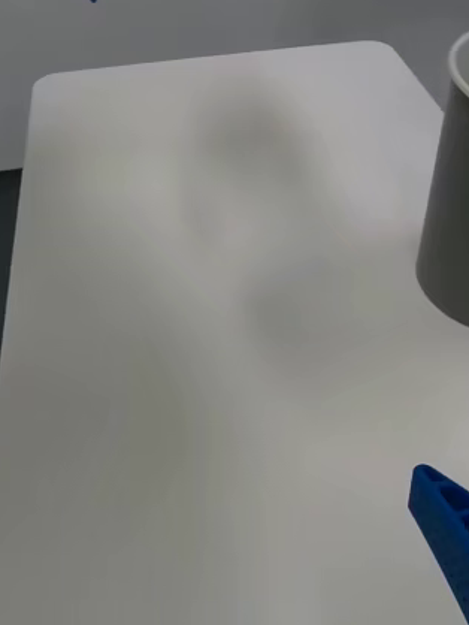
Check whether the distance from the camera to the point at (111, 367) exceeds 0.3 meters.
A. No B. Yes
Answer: B
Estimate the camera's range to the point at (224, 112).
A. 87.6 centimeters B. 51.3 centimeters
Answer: A
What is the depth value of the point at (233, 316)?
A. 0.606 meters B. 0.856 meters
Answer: A
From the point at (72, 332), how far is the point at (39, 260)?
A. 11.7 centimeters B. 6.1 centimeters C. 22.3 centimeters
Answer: A
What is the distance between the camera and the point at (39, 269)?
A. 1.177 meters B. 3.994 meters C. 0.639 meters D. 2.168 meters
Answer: C
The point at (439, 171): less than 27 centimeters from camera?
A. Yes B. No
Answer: B
